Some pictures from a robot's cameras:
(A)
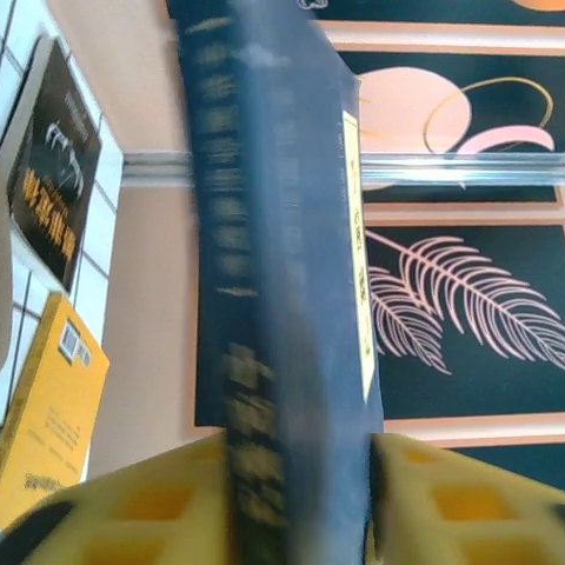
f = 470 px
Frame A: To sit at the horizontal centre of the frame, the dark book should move right.
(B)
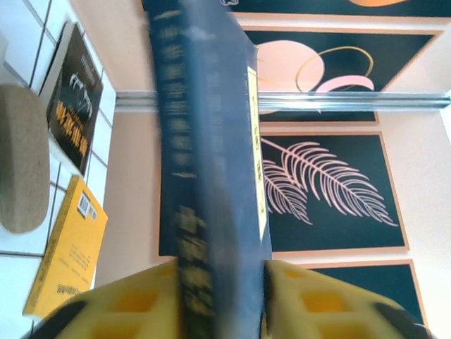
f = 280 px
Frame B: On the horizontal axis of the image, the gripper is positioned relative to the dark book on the right.
